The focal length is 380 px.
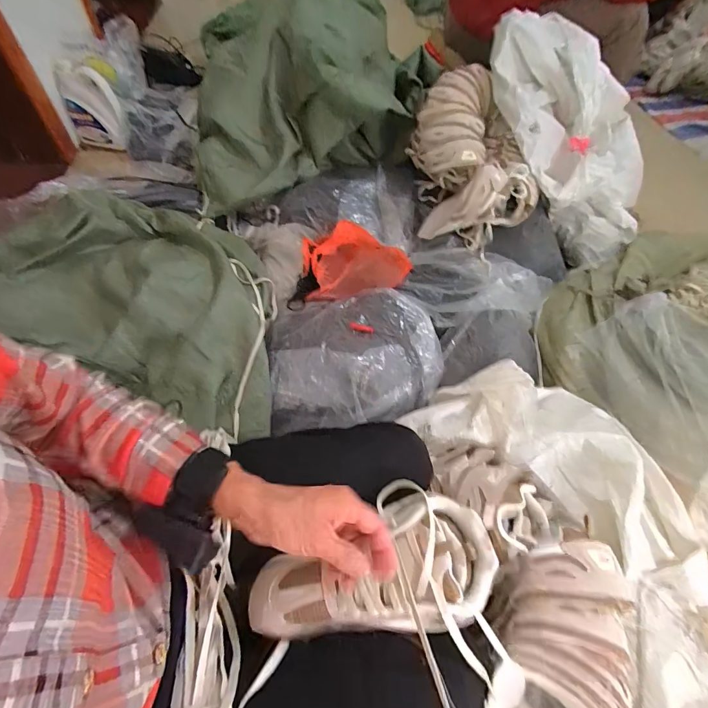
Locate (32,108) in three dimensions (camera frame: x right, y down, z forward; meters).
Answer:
(-0.977, -0.746, 1.161)

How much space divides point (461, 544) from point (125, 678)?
0.990ft

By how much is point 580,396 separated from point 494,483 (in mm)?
530

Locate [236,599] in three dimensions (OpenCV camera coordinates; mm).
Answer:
(-128, 266, 417)

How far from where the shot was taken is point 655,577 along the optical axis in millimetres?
705

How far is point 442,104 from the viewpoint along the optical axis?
935 millimetres

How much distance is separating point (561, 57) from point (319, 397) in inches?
44.87

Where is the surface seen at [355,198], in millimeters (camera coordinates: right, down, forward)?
(4, -411, 1009)

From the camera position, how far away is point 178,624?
353 mm

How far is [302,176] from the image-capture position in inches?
41.61

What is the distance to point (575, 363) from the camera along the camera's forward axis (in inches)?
35.14

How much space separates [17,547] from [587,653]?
1.643ft

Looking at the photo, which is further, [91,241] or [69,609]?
[91,241]

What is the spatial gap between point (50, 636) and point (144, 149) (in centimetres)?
147.7

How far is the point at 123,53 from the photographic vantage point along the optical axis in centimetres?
127.1

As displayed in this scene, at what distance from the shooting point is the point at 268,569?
403mm

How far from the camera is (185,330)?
2.462 feet

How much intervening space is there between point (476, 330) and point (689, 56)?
217.2 cm

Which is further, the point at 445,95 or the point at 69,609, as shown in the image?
the point at 445,95

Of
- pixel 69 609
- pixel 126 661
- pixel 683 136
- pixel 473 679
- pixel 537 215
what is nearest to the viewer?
pixel 69 609

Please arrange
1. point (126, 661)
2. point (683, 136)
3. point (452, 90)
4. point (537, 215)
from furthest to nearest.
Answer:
point (683, 136), point (537, 215), point (452, 90), point (126, 661)

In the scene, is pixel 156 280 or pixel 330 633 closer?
pixel 330 633

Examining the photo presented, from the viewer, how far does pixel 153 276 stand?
0.795m
